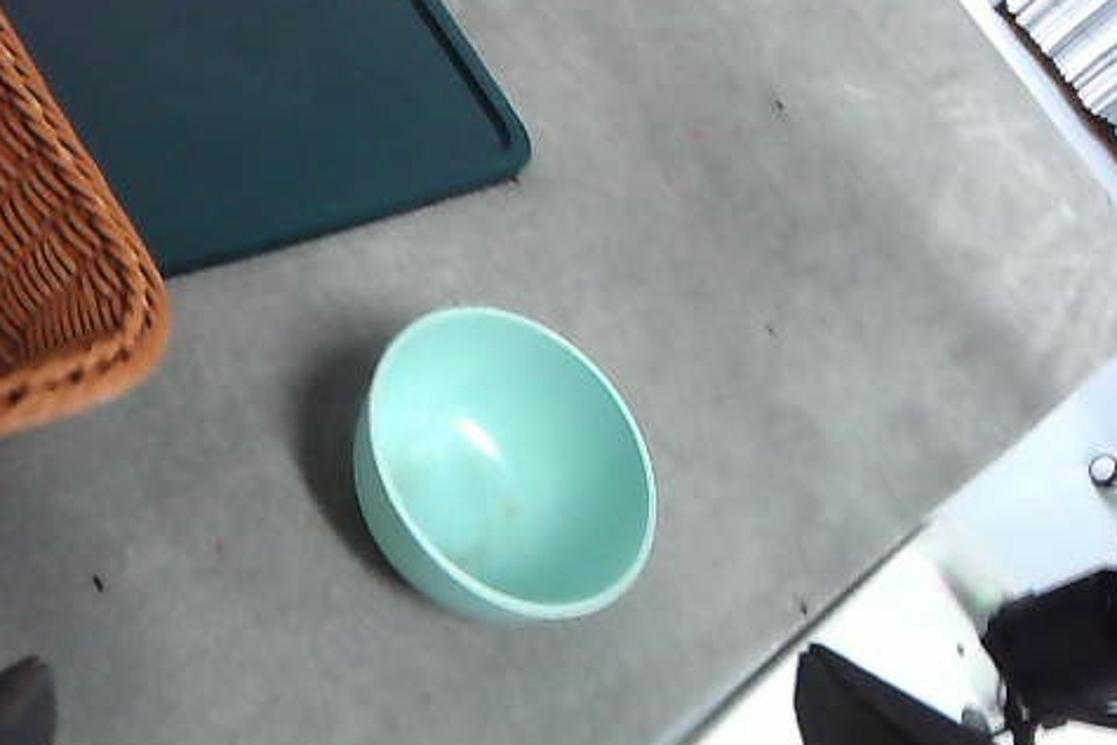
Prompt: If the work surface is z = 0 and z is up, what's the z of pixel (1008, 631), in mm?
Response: Pixel (1008, 631) is 19 millimeters above the work surface.

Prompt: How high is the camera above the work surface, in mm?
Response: The camera is 338 millimeters above the work surface.

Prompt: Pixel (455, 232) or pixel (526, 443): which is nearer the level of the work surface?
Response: Of pixel (455, 232) and pixel (526, 443), pixel (455, 232) is lower.

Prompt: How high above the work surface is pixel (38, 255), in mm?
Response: Relative to the work surface, the height of pixel (38, 255) is 37 millimeters.

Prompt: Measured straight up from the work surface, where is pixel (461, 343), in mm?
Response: Pixel (461, 343) is 45 millimeters above the work surface.

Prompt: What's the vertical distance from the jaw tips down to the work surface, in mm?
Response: The fingertips are 231 millimeters off the work surface.

